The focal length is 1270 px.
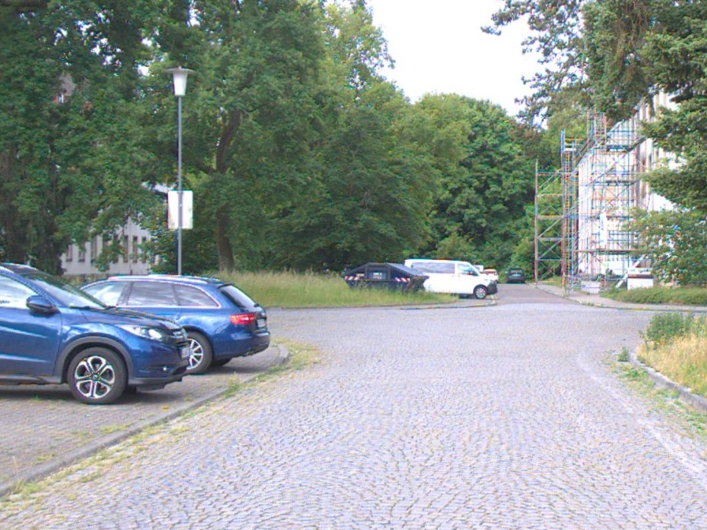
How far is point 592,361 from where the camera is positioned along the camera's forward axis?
75.7ft

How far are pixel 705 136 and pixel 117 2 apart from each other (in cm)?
1843

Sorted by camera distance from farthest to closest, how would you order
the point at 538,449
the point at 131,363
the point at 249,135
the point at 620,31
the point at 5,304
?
the point at 249,135 → the point at 620,31 → the point at 5,304 → the point at 131,363 → the point at 538,449

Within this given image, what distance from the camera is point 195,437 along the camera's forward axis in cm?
1246

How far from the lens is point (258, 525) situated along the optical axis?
7.63 m

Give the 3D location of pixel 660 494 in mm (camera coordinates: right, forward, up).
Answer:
(2218, 9064, -1596)

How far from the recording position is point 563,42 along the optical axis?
31998 millimetres

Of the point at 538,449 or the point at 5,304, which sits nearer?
the point at 538,449

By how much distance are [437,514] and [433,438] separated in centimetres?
383

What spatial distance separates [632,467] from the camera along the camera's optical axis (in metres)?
10.2

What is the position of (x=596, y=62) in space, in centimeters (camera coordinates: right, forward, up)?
(565, 2931, 452)

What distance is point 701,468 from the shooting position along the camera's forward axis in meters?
10.3

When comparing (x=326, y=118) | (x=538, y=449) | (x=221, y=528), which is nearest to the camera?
(x=221, y=528)

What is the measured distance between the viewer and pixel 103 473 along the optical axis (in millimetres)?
10560

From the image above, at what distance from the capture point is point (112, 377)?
15.4m

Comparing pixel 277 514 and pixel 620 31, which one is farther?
pixel 620 31

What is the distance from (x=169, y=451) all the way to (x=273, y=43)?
6068 cm

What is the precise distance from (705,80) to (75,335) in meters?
15.9

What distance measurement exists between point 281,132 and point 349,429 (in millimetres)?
57751

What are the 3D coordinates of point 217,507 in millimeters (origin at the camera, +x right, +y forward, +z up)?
(-879, 8513, -1517)

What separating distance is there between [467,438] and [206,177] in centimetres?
6250

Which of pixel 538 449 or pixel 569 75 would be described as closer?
pixel 538 449

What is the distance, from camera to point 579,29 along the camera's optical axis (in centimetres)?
3051
